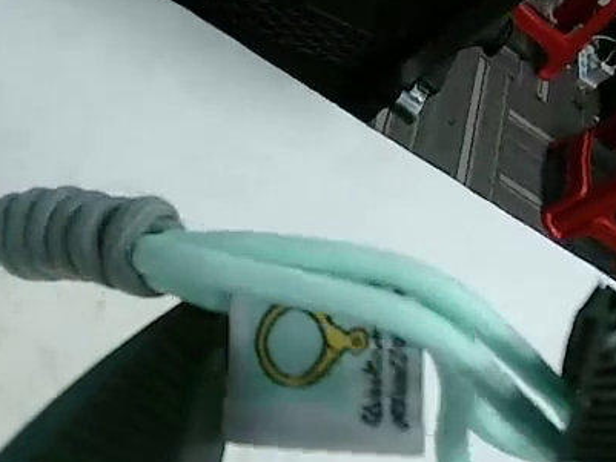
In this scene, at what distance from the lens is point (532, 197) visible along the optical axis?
1.748m

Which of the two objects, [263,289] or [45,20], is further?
[45,20]

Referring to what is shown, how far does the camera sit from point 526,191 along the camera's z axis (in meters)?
1.749

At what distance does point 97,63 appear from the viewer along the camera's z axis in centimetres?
45.5

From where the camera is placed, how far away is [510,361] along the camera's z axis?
0.110 m

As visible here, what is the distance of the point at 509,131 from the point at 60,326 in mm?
1629

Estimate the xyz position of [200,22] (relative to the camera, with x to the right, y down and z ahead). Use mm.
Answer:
(-81, -157, 511)

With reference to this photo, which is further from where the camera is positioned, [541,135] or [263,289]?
[541,135]

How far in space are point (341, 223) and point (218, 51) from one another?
15.7 centimetres

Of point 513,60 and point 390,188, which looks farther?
point 513,60

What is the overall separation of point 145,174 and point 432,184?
0.231m

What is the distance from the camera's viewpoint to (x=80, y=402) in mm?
98

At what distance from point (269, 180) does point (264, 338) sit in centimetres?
37.1

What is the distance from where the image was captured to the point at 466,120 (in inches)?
69.64

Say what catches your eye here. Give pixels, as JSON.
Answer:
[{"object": "teal zipper pull cord", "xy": [318, 267]}, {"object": "grey wrap", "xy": [82, 238]}]

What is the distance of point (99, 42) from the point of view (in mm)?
463

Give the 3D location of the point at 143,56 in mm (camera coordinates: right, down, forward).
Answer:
(-114, -121, 474)

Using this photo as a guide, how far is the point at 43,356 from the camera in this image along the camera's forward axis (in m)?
0.371
